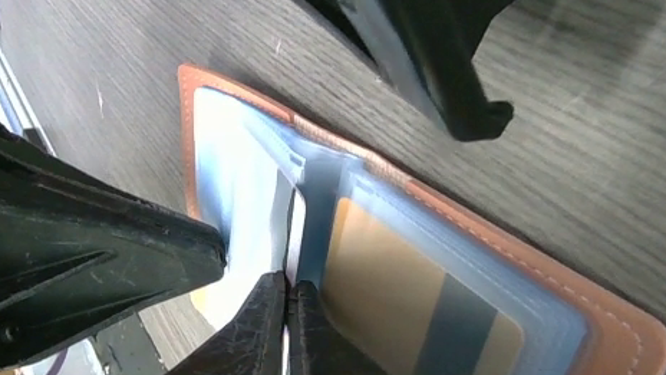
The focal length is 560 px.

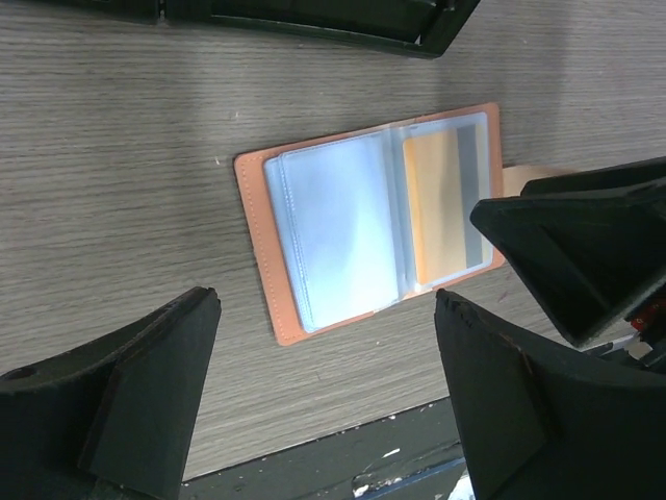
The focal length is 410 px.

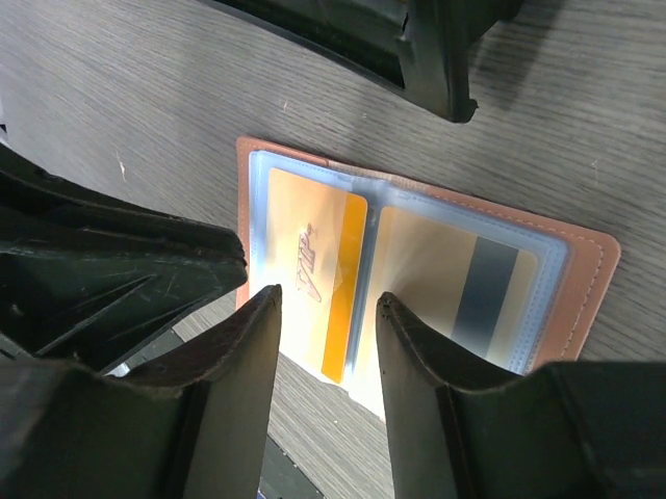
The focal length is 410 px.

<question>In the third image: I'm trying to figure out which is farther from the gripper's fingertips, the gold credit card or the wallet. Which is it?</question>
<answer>the wallet</answer>
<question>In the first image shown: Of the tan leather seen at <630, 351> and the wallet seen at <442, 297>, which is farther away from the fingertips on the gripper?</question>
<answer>the tan leather</answer>
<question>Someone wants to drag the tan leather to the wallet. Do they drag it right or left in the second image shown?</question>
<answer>right</answer>
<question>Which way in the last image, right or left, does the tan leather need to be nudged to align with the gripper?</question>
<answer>left</answer>
